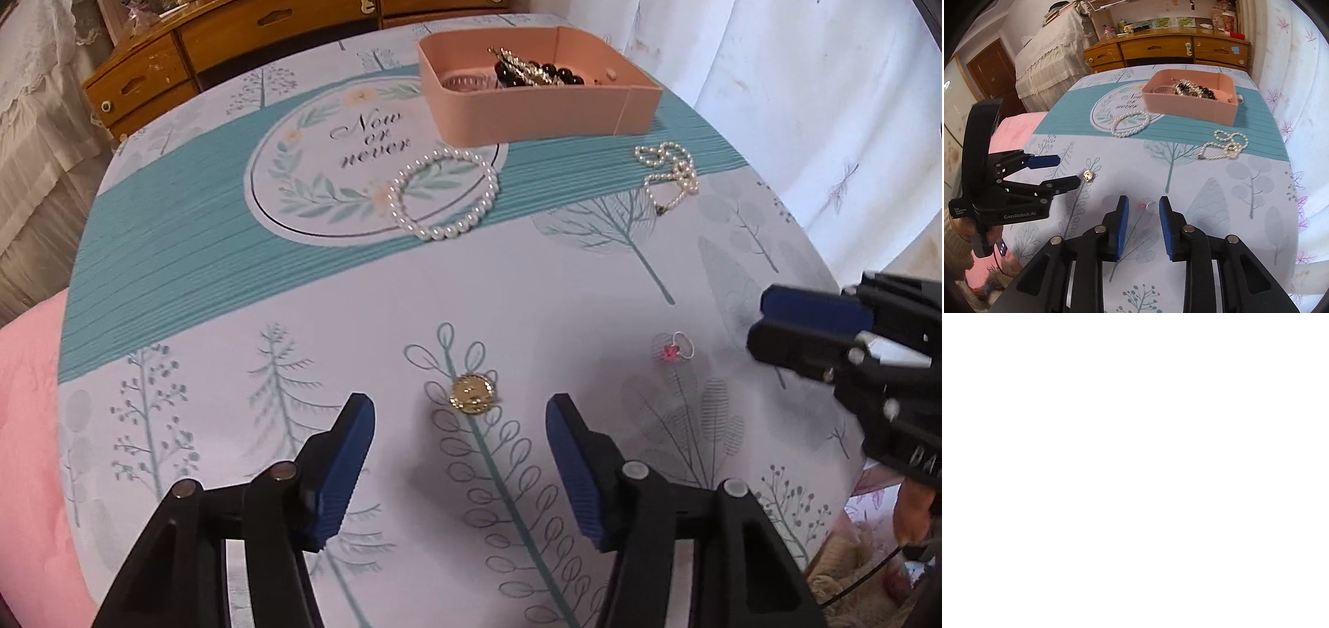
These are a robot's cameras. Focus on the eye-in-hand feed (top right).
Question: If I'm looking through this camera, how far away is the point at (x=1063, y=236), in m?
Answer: 0.184 m

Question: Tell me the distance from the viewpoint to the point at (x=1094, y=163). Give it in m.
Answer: 0.247 m

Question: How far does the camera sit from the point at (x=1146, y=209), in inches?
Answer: 7.3 in

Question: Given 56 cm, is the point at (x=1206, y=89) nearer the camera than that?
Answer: Yes

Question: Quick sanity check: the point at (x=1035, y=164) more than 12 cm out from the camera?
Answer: Yes

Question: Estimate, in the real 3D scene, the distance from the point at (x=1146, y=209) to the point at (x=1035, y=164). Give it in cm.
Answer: 17.2 cm

